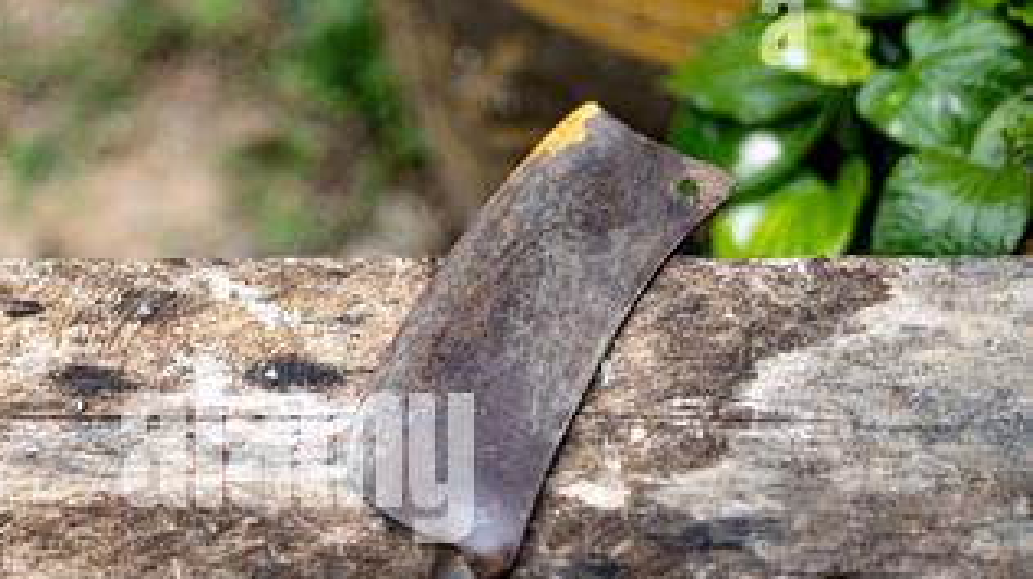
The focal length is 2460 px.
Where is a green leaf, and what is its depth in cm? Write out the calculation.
Pixel: (795, 217)
Edges: (714, 246), (867, 191)
Span in the image = sqrt((867 - 714)^2 + (246 - 191)^2) = 163 px
True span: about 8.4 cm
Distance = focal length * true span / span in the image = 2460 * 8.4 / 163 = 126.8 cm
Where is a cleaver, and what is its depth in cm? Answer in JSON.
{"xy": [501, 413], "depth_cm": 103.0}
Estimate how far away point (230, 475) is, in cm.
103.8
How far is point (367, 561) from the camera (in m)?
1.021
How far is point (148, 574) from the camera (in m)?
1.019
